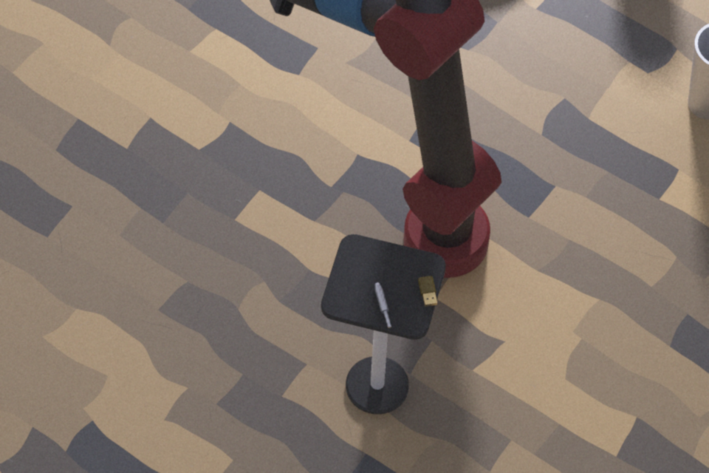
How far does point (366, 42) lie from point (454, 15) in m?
0.513

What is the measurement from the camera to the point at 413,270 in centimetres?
206.5

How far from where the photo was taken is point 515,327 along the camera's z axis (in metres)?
2.287

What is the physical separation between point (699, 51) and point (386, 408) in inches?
21.75

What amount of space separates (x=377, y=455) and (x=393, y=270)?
0.242 m

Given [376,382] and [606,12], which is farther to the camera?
[606,12]

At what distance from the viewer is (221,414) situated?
2.226 metres

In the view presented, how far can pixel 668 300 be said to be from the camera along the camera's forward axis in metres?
2.308

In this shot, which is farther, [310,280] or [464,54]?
[464,54]

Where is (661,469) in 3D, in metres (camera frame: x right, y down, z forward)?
(0.321, 0.244, 2.204)

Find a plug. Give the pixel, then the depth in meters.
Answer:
(427, 290), 2.045 meters

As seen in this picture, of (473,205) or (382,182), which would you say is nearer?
(473,205)

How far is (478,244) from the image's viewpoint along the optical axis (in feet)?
7.540

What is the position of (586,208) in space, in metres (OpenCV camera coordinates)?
(0.261, -0.031, 2.366)

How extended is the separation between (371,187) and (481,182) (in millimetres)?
197

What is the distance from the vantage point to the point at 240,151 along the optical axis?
7.862 feet

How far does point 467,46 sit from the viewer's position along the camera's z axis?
8.129 feet

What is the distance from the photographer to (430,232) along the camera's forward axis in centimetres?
228.5
